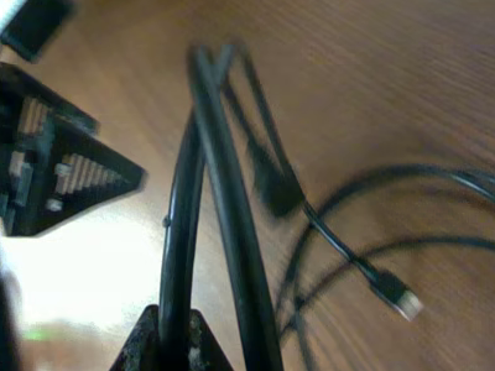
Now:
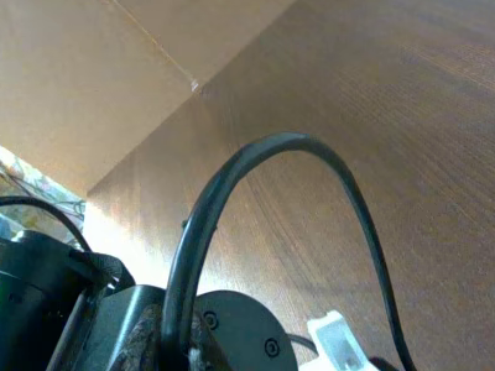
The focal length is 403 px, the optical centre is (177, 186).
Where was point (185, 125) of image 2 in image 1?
hidden
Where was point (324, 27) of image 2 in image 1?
out of view
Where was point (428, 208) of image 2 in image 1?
[290, 73]
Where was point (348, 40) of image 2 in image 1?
out of view
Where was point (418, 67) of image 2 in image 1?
out of view
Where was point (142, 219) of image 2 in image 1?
hidden
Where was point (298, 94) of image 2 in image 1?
out of view
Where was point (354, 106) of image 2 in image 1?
out of view
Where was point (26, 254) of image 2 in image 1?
moved
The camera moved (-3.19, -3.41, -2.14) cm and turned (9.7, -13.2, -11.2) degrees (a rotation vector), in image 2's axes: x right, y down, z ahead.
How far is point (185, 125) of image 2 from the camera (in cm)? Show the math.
In image 1: hidden, so can't triangulate
Depth by eye ≈ 86.6 cm
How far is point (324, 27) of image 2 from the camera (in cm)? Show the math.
In image 1: out of view, so can't triangulate
Depth by eye ≈ 70.3 cm
